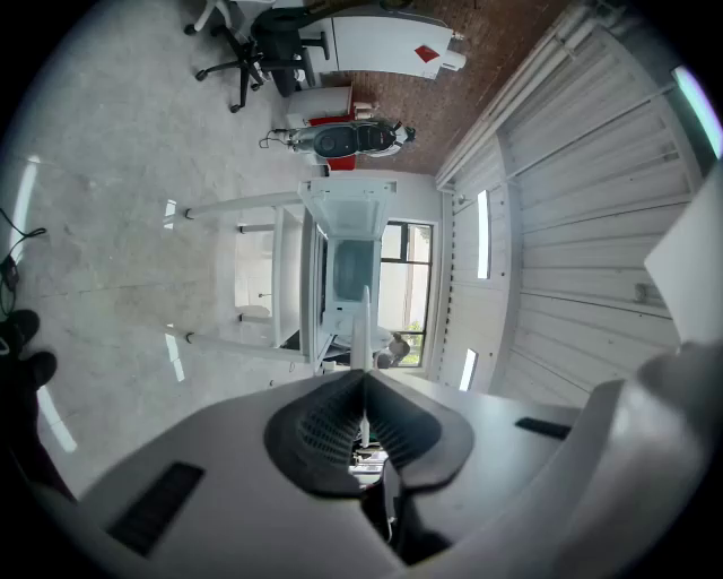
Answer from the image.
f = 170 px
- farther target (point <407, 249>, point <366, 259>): point <407, 249>
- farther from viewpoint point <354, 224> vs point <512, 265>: point <512, 265>
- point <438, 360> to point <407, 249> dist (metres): 2.47
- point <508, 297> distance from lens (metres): 1.52
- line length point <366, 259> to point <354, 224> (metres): 0.18
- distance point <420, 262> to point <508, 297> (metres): 2.07
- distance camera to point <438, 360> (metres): 3.32
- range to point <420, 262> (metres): 3.45
